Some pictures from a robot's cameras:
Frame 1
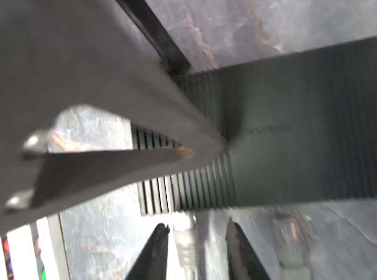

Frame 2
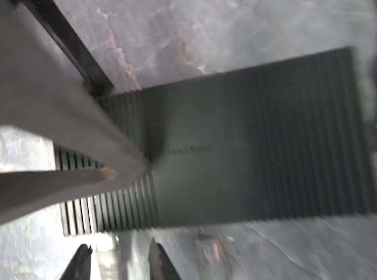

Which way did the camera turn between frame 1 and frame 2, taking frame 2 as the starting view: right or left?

Left.

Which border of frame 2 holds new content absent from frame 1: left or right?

Right.

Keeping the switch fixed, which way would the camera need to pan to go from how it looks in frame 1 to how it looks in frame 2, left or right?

Right.

